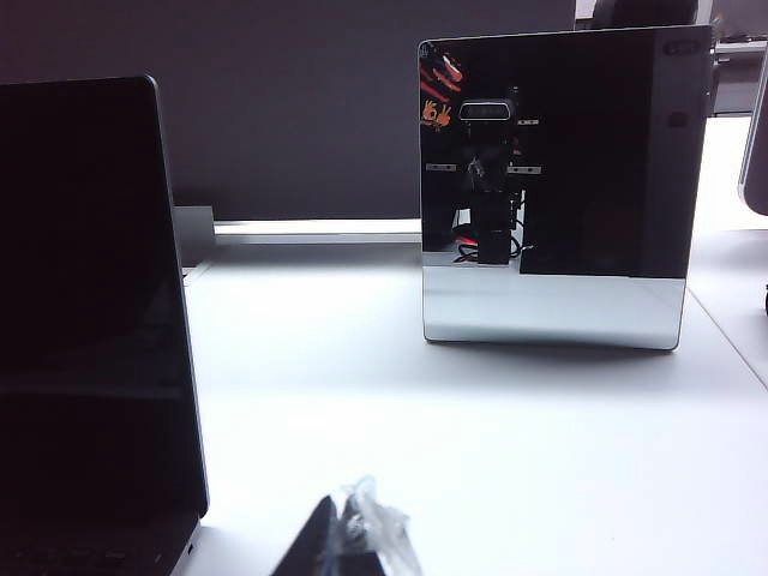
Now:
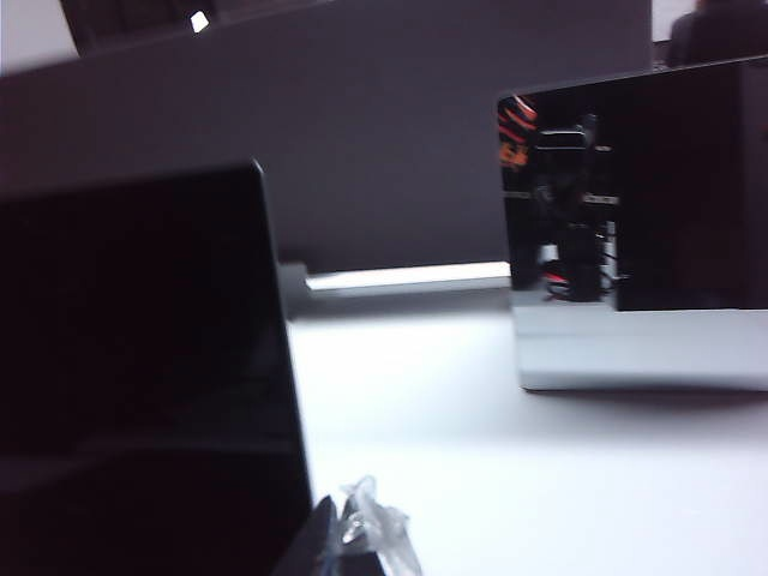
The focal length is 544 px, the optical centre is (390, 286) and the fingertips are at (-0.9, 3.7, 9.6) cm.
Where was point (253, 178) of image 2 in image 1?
[146, 93]
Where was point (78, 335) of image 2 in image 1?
out of view
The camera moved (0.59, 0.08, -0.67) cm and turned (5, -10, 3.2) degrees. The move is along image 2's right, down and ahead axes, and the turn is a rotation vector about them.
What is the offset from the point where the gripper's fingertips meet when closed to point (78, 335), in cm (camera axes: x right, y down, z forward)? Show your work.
Match in image 1: out of view, so can't triangulate
Estimated depth ≈ 25.5 cm
Right of the camera = (x - centre x) * depth / focal length = (78 - 390) * 25.5 / 544 = -14.6 cm
Down from the camera = (y - centre y) * depth / focal length = (335 - 286) * 25.5 / 544 = 2.3 cm
Offset = (right, down, depth) - fingertips = (-14.6, 2.3, 25.5) - (-0.9, 3.7, 9.6) = (-13.7, -1.4, 15.9) cm
Would the fingertips close on that exact spot? no
